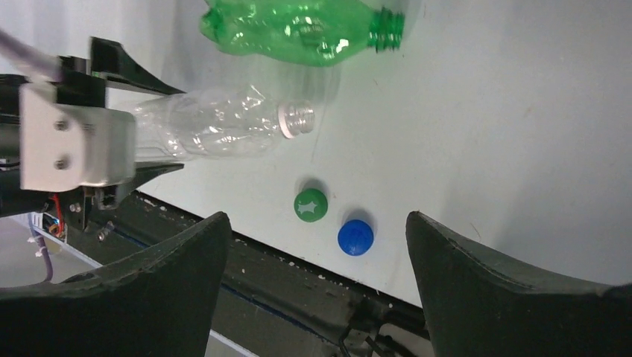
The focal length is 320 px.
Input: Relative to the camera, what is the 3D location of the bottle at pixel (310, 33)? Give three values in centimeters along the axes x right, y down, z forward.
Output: (-0.6, -10.6, 23.3)
